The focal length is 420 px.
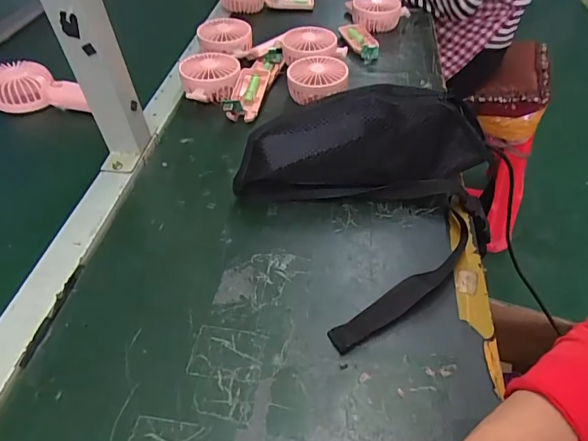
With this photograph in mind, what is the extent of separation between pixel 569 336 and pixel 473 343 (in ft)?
0.24

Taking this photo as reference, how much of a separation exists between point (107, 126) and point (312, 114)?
0.822 ft

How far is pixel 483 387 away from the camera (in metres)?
0.33

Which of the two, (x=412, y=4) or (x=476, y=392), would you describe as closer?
(x=476, y=392)

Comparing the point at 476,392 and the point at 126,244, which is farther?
the point at 126,244

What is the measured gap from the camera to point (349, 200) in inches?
18.48

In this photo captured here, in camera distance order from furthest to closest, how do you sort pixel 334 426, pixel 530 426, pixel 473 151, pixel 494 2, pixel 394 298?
pixel 494 2
pixel 473 151
pixel 394 298
pixel 334 426
pixel 530 426

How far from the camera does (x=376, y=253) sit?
43.0 cm

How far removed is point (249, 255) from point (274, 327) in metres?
0.09

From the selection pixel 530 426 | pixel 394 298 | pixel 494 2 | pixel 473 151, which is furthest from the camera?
pixel 494 2

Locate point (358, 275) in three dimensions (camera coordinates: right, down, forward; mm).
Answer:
(64, 54, 413)

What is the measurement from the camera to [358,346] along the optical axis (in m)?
0.36

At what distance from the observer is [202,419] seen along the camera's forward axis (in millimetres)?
332

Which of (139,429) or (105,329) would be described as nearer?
(139,429)

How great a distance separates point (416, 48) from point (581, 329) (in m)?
0.56

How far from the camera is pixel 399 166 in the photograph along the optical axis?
45.4 cm

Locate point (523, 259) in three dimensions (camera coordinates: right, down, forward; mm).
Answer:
(688, 117, 1222)

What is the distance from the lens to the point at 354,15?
0.74 m

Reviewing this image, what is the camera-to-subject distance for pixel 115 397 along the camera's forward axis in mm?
349

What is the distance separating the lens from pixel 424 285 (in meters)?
0.38

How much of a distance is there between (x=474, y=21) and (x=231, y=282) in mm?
766

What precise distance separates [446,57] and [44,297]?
33.79 inches

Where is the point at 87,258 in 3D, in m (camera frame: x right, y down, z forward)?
(-0.209, 0.039, 0.444)
